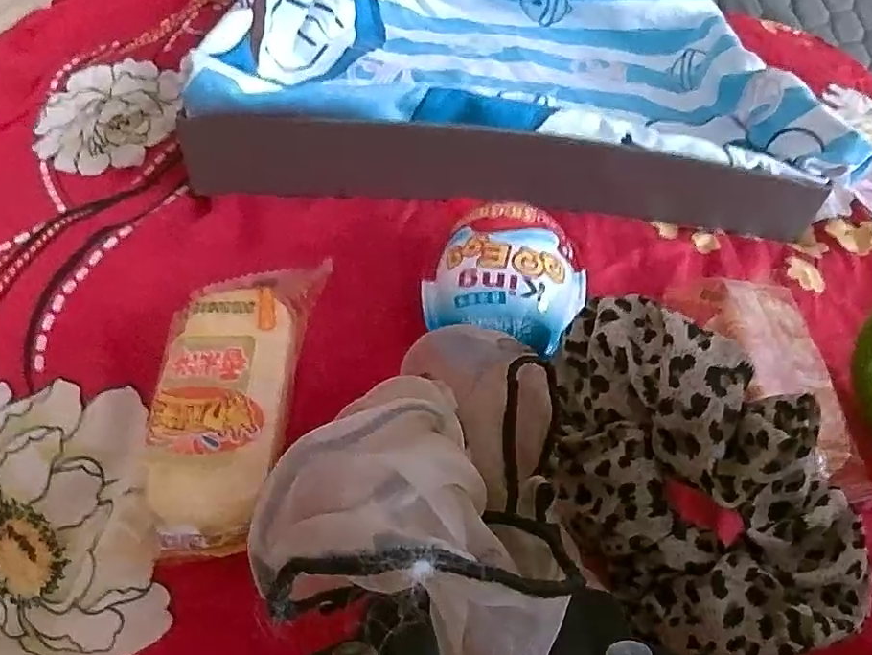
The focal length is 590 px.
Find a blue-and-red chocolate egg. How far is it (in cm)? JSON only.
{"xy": [502, 287], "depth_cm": 17.0}
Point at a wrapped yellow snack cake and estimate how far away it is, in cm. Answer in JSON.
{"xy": [215, 411], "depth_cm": 14.3}
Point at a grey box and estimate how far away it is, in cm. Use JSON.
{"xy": [497, 172], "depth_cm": 23.2}
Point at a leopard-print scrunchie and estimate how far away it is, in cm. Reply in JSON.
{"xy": [699, 479], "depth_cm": 13.2}
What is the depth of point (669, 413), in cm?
13.6
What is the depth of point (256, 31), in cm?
24.0
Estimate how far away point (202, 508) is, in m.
0.13
